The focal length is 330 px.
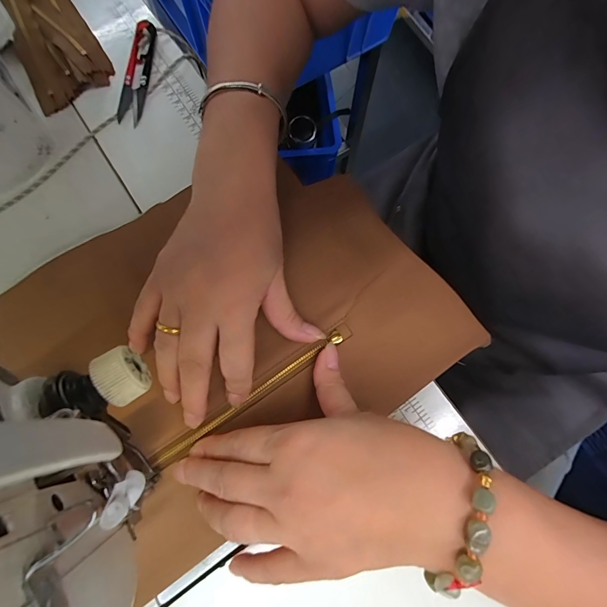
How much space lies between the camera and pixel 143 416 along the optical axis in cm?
23.5

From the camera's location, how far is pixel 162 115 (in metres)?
0.299

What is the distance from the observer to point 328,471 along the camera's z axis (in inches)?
6.57

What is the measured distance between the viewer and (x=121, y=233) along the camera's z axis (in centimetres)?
26.8

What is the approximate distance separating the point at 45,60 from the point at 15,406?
0.355m

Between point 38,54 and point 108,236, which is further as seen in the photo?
point 38,54

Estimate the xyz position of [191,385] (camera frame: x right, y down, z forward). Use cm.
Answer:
(-7.1, 5.2, 21.1)

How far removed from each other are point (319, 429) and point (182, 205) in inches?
8.23

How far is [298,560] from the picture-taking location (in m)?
0.173

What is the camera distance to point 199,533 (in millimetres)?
221

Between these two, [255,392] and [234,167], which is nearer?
[234,167]

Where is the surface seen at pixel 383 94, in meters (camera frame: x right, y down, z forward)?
(0.299, -0.787, 1.254)

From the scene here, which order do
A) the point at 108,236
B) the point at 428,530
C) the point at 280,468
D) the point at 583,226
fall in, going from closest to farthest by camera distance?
the point at 428,530 → the point at 280,468 → the point at 583,226 → the point at 108,236

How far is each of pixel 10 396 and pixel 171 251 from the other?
0.121 metres

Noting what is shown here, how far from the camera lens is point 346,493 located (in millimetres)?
163

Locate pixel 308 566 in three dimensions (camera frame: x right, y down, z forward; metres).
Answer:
(0.003, 0.135, 0.172)

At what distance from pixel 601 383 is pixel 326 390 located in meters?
0.340

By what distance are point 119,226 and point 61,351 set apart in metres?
0.105

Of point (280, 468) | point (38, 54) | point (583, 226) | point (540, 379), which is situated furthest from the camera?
point (540, 379)

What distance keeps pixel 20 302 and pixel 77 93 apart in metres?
0.193

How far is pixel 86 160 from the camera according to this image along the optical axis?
0.286 m

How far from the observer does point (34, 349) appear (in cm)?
24.3

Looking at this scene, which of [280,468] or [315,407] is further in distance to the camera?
[315,407]
